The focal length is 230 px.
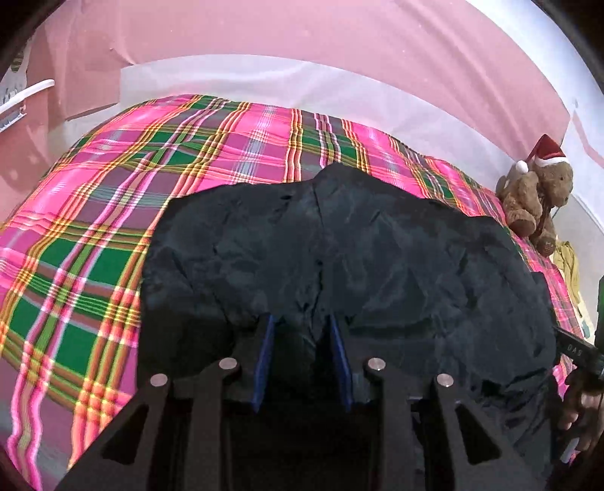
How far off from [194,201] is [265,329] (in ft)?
0.327

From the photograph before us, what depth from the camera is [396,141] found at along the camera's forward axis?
56.9 centimetres

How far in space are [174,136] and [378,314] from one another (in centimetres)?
39.1

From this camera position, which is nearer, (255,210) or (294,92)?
(255,210)

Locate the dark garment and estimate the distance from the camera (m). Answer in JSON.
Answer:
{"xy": [339, 249], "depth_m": 0.140}

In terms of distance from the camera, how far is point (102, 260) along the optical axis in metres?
0.147

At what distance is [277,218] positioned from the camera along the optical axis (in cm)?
14.5

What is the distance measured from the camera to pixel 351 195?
6.34 inches

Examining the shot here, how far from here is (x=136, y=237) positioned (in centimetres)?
17.5

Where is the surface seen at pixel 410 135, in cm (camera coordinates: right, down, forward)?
(33.8, -37.7, 57.2)

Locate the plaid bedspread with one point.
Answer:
(94, 226)

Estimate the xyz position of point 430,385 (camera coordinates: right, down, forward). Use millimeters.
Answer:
(45, 43, 62)

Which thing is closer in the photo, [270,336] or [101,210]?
[270,336]

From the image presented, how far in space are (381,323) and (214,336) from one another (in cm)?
9.3

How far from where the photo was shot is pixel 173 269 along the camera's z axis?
4.48 inches

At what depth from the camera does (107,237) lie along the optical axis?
0.164m

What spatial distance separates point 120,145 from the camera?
26.3 centimetres

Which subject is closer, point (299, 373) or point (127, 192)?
point (299, 373)

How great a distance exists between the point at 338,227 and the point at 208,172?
20.6 cm

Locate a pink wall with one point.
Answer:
(302, 38)
